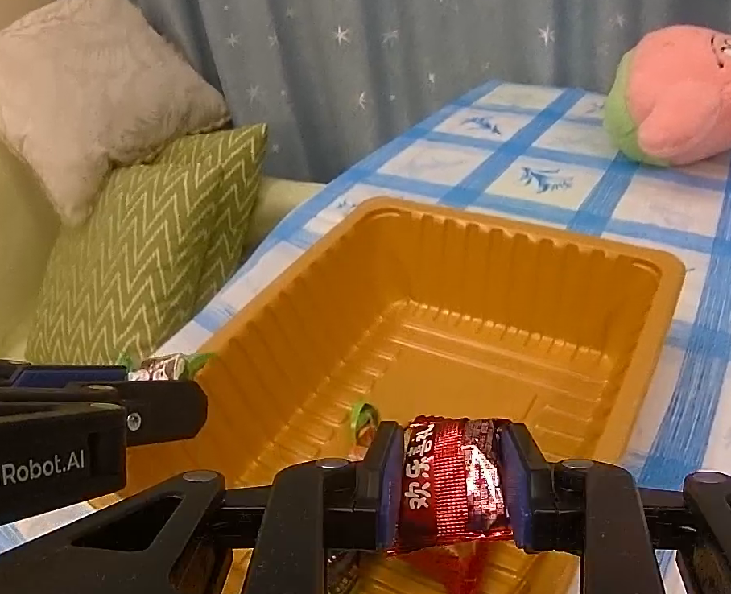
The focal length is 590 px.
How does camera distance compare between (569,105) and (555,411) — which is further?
(569,105)

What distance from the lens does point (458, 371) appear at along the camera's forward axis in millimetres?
360

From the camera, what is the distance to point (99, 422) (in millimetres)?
122

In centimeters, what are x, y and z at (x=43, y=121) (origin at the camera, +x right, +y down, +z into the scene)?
(-57.1, -29.8, 91.1)

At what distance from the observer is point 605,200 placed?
19.13 inches

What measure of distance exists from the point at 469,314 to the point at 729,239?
22.5 cm

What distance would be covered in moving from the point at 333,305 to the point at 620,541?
12.45 inches

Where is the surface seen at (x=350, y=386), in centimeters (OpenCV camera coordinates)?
(-1.0, 5.5, 36.7)

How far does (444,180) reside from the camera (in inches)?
21.90

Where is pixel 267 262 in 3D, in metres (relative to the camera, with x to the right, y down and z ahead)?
(-0.080, -0.027, 0.485)

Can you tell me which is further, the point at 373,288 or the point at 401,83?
the point at 401,83

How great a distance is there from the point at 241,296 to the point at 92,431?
0.337 meters

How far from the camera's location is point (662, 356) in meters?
0.334

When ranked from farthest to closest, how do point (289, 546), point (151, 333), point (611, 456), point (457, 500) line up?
point (151, 333) → point (611, 456) → point (457, 500) → point (289, 546)

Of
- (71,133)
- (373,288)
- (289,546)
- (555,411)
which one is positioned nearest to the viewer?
(289,546)

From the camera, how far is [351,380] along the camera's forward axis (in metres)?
0.369

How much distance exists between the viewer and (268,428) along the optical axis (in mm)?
337

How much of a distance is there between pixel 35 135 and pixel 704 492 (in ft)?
3.566

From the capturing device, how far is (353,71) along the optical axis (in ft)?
3.113

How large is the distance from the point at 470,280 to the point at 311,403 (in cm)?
12.7

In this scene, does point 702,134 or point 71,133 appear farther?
point 71,133

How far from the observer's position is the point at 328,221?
524mm

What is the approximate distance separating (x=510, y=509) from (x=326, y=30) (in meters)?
0.935
